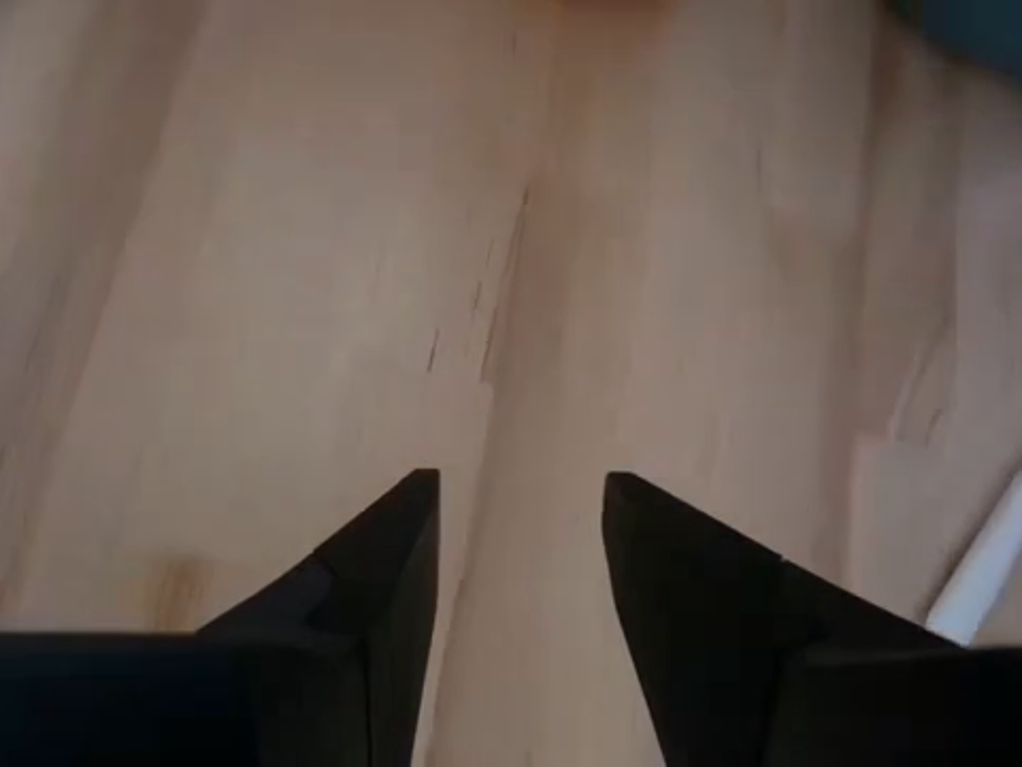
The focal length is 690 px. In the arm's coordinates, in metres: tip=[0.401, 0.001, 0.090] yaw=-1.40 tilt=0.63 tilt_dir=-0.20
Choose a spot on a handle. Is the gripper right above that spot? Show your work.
Handle: pixel (980, 576)
Going straight down, the gripper lands at: (421, 529)
Gap right in the image ~ 0.207 m
Gap up in the image ~ -0.015 m
Image right, in the arm's axes = (cos(yaw), sin(yaw)) = (cos(-1.40), sin(-1.40)) = (0.170, -0.985)
Image up, in the arm's axes = (-sin(yaw), cos(yaw)) = (0.985, 0.170)
Move = gap right * image right + gap up * image up = 0.207 * (0.170, -0.985) + (-0.015) * (0.985, 0.170) = (0.020, -0.206) m
Goal = tip + move = (0.401, 0.001) + (0.020, -0.206) = (0.421, -0.205) m
Length of the move = sqrt(0.020**2 + (-0.206)**2) = 0.207 m
Lined up (within 0.02 m)? 0.207 >= 0.02, so no
